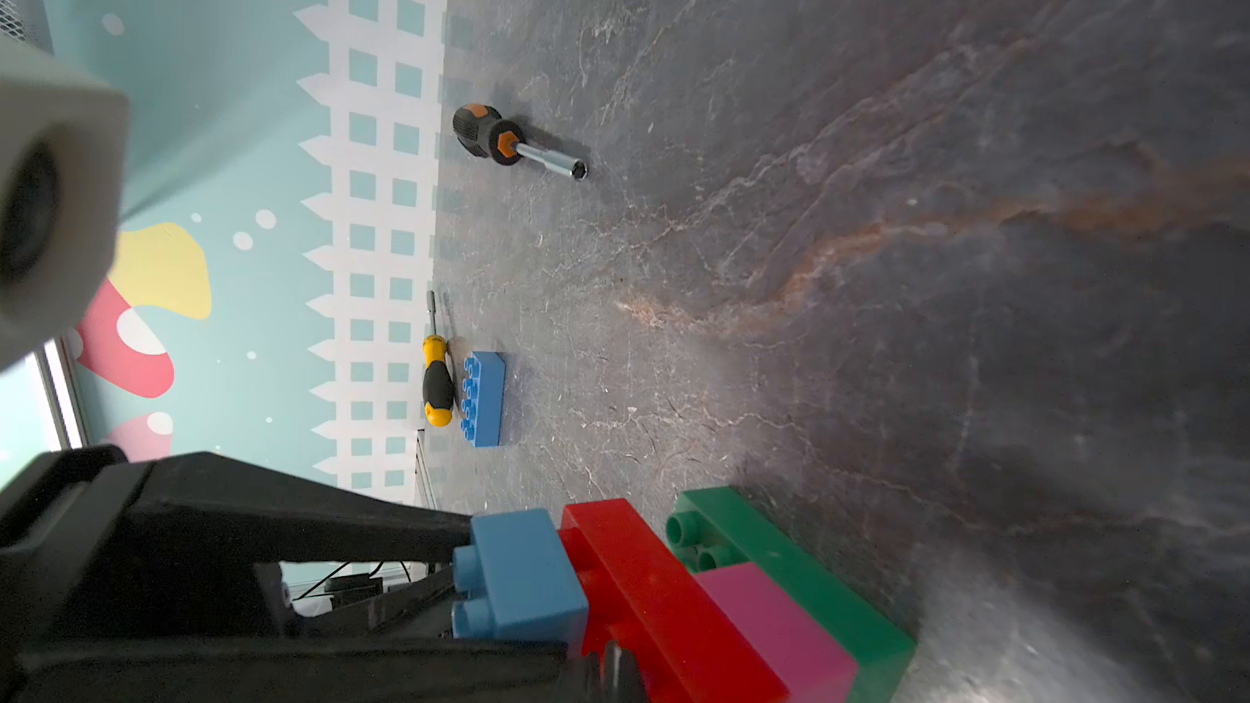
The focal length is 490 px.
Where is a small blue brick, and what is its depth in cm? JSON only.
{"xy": [517, 581], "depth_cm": 10.4}
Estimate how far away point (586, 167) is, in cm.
24.6
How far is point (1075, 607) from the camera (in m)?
0.084
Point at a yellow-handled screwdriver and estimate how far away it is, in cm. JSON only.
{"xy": [439, 389], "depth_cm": 53.1}
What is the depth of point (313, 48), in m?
0.561
